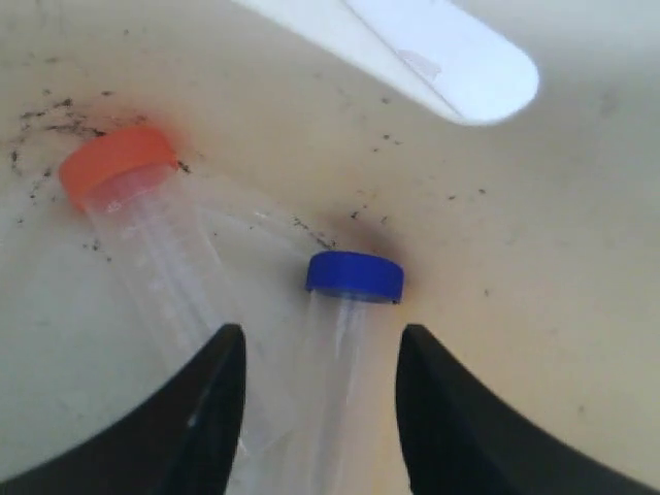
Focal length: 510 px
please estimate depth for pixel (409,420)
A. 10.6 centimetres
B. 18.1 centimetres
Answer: A
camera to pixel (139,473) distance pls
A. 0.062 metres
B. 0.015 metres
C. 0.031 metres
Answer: A
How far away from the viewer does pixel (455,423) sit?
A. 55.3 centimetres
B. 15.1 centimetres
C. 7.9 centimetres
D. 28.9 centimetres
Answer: C
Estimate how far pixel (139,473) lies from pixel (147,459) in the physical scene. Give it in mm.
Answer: 4 millimetres
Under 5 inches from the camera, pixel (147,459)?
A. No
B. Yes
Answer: B
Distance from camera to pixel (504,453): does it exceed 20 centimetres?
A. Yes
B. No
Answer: B
